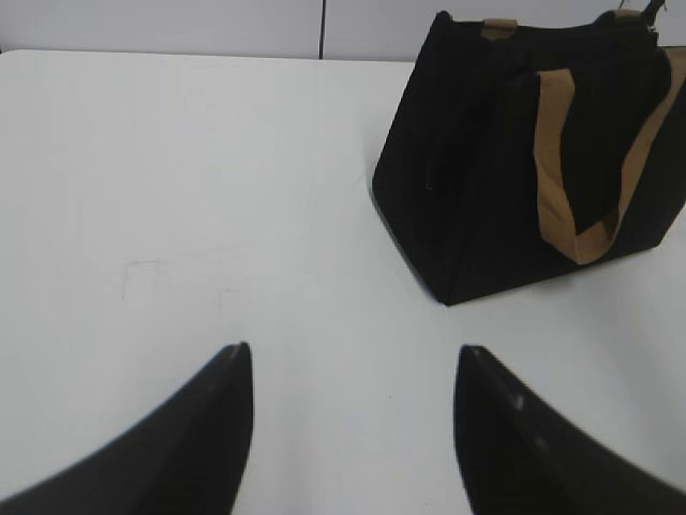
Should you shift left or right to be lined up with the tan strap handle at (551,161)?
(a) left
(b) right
(b)
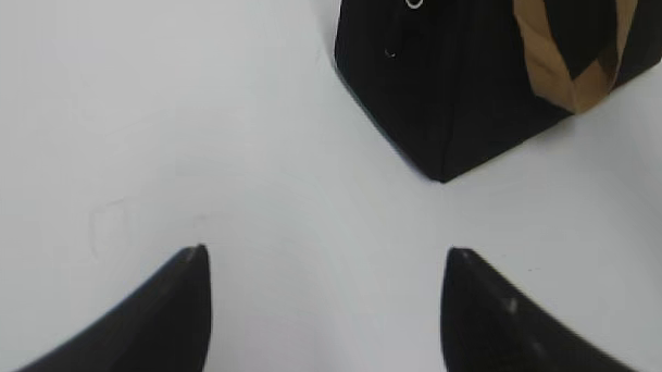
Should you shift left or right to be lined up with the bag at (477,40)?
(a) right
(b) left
(a)
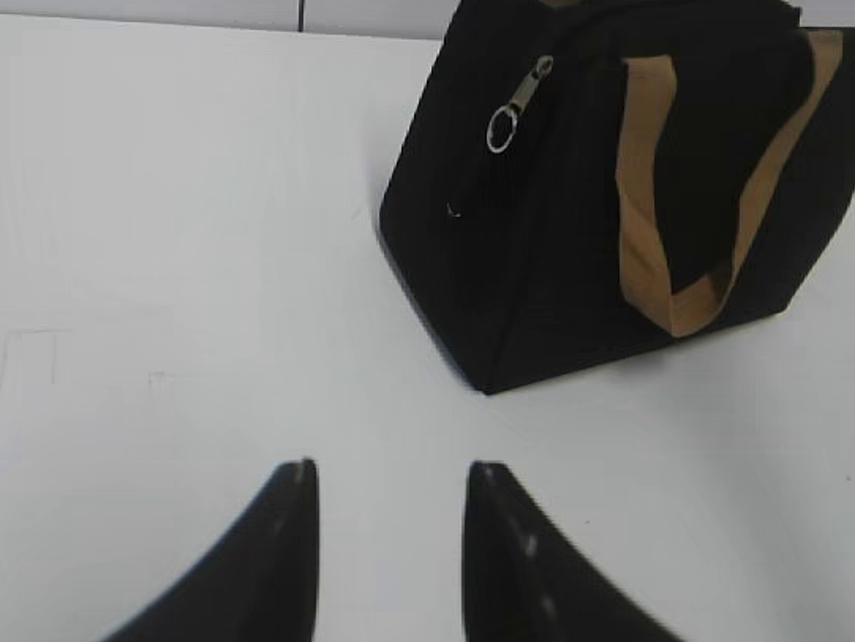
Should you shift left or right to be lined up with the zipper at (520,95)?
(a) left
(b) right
(b)
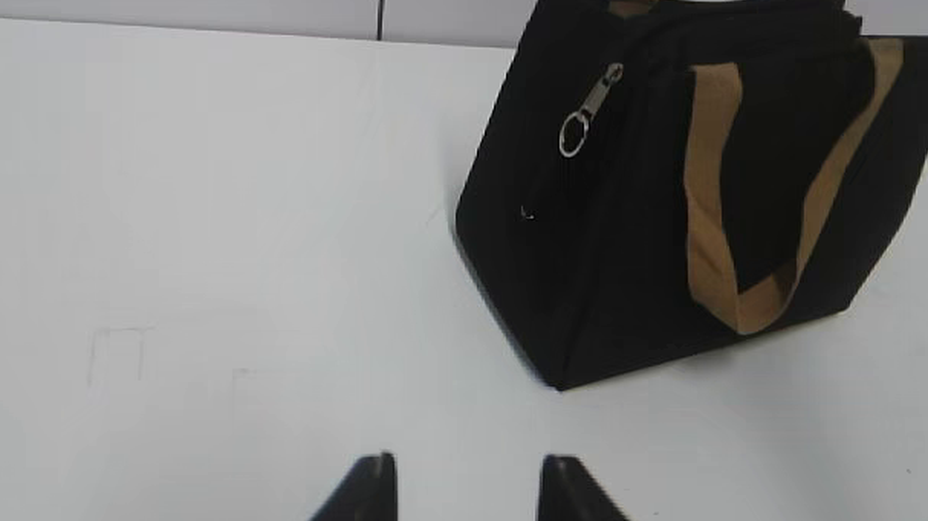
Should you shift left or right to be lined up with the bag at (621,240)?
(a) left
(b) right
(b)
